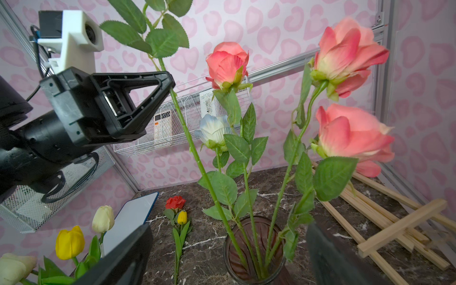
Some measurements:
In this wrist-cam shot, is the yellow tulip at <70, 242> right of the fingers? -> no
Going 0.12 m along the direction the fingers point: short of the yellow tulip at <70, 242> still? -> no
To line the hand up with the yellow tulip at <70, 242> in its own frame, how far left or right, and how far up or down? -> left: 0.246 m / down: 0.154 m
